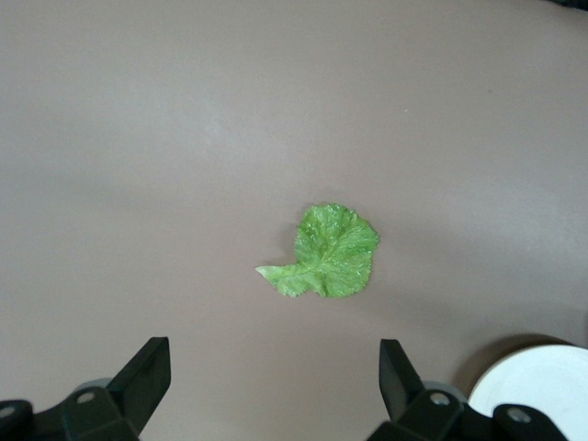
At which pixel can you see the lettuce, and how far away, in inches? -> (326, 253), 19in
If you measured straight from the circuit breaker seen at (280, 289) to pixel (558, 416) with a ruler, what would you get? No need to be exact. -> Not visible
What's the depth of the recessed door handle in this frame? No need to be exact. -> No recessed door handle visible
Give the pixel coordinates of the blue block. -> Blue block not visible
